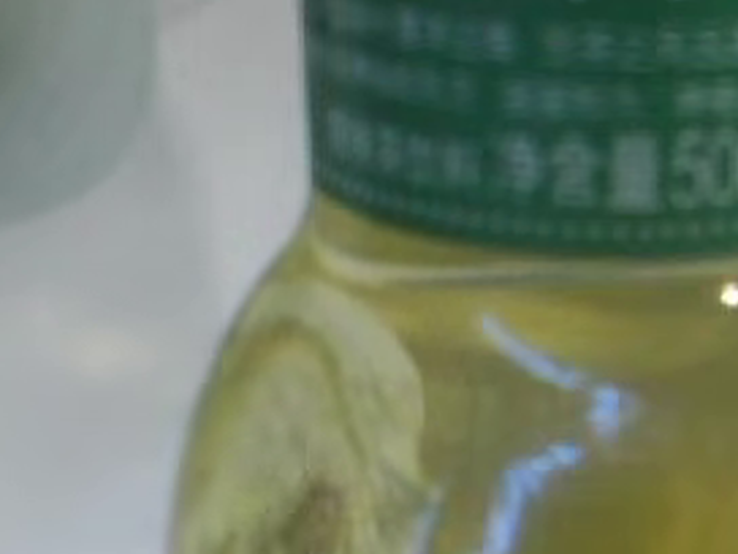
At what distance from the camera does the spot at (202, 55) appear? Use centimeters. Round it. 29 cm
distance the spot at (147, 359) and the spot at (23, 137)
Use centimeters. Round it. 5 cm
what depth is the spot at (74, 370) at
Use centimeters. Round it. 29 cm
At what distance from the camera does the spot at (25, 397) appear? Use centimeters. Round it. 29 cm
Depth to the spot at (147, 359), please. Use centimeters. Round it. 29 cm
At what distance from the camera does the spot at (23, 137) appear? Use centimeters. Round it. 29 cm
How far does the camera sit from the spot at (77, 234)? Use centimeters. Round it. 29 cm
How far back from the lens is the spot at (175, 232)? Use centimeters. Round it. 29 cm
